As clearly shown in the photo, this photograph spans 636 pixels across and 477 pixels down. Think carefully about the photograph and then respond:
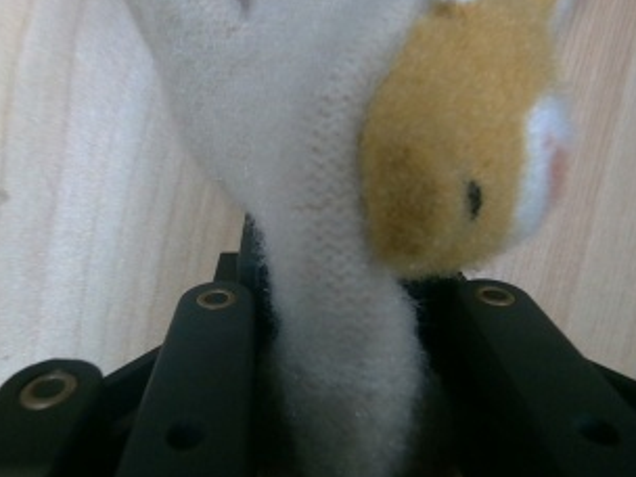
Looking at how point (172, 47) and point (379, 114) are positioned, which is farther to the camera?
point (172, 47)

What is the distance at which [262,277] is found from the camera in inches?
3.20

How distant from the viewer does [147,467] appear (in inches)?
1.82

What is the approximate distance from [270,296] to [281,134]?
0.027 m

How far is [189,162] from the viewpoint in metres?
0.116

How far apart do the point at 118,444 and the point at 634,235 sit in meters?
0.132

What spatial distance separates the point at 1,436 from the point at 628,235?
142mm

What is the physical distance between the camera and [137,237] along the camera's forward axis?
0.373 ft

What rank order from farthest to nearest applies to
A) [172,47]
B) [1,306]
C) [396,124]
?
[1,306] → [172,47] → [396,124]

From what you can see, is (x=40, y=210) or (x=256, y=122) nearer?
(x=256, y=122)

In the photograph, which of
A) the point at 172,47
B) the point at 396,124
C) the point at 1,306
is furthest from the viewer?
the point at 1,306

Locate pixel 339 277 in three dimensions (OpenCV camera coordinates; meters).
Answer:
(0.003, 0.006, 0.070)

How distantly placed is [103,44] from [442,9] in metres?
0.093

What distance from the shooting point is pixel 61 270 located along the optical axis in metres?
0.112

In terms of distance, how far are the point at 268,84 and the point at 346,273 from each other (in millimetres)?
32

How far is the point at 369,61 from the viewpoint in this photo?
0.063 metres

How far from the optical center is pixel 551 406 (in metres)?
0.054

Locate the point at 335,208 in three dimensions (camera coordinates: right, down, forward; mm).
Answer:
(3, -4, 67)

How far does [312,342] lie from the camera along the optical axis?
7.3 centimetres

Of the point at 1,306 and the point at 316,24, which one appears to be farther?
the point at 1,306

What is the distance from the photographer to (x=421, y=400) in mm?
75

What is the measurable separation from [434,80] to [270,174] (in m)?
0.027

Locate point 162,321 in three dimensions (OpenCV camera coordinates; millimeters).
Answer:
(-40, 21, 113)
